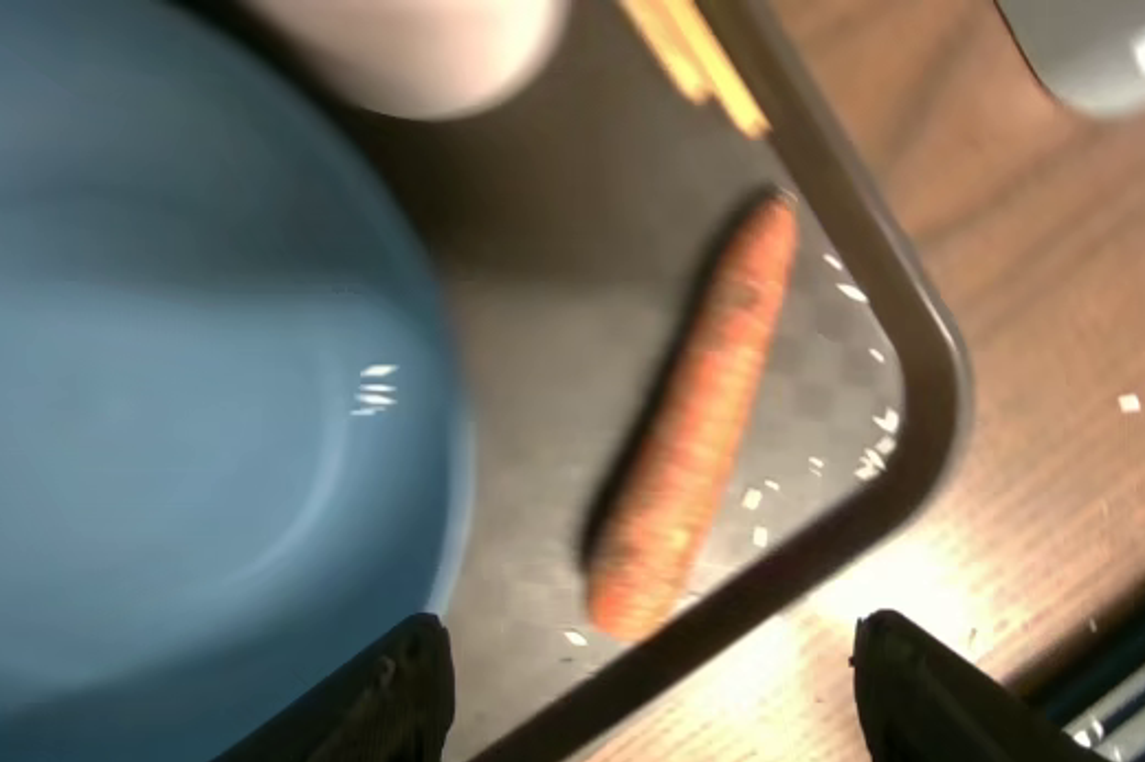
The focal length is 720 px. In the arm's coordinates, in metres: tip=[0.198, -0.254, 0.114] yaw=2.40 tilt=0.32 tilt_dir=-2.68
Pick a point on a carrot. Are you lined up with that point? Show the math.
Carrot: at (673, 486)
Spot straight below the gripper: (595, 447)
Offset right in the picture ≈ 0.020 m
Offset up in the picture ≈ -0.006 m
Picture right, in the arm's axes = (cos(yaw), sin(yaw)) = (cos(2.40), sin(2.40)) = (-0.737, 0.675)
Picture up, in the arm's axes = (-sin(yaw), cos(yaw)) = (-0.675, -0.737)
Move = offset right · picture right + offset up · picture up = 0.020 · (-0.737, 0.675) + (-0.006) · (-0.675, -0.737) = (-0.011, 0.018) m
Goal = tip + move = (0.198, -0.254) + (-0.011, 0.018) = (0.187, -0.236) m
Distance to move = √((-0.011)² + 0.018²) = 0.021 m
Lined up (within 0.02 m)? 0.021 ≥ 0.02, so no
